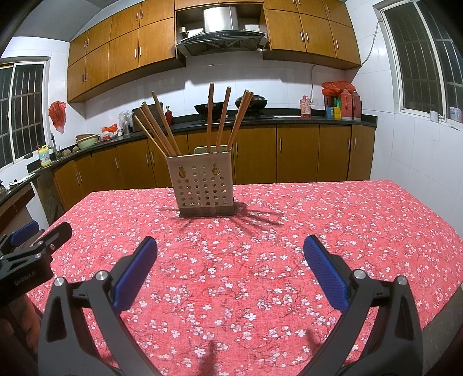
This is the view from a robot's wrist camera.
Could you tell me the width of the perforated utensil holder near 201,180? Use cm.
12.7
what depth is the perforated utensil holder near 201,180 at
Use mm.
358
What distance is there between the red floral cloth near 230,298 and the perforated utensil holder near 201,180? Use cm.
23.1
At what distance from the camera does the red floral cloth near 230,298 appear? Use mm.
202
